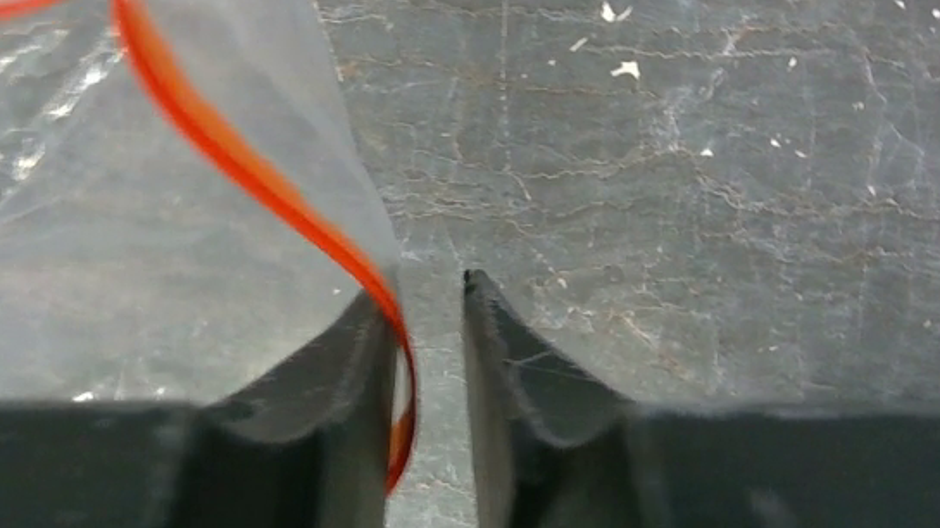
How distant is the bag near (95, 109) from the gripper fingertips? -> 9.2 inches
